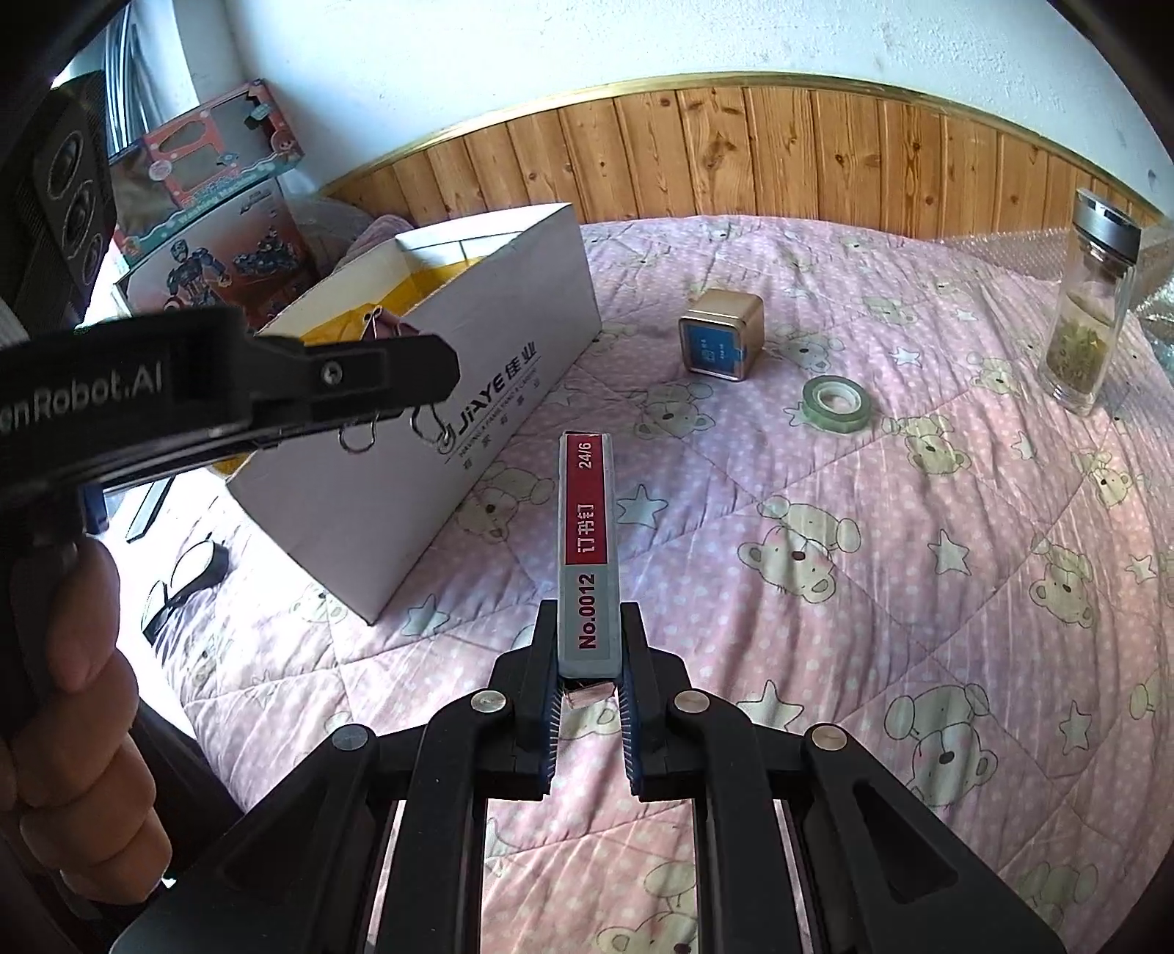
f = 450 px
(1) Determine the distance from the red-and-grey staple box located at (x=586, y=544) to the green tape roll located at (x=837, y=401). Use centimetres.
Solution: 24 cm
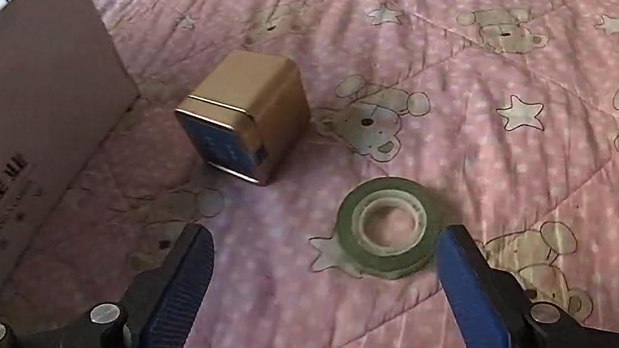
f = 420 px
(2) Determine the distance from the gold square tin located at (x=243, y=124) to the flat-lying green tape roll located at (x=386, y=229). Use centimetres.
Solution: 8 cm
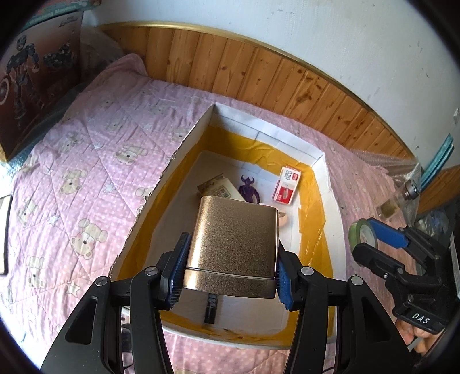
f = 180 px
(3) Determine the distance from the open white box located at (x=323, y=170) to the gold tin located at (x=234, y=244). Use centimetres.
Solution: 26 cm
